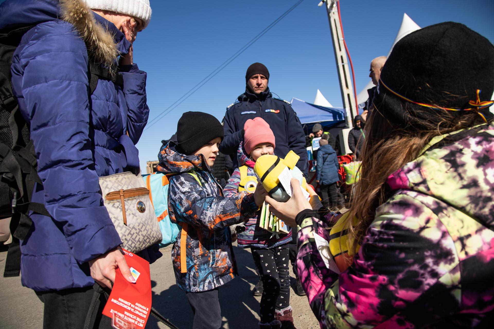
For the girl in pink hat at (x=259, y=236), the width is 0.3 m.
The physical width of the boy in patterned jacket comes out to 0.4 m.
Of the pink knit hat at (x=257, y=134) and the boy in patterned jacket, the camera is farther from the pink knit hat.
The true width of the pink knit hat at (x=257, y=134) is 0.2 m.
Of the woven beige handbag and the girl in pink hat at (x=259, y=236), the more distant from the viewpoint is the girl in pink hat.
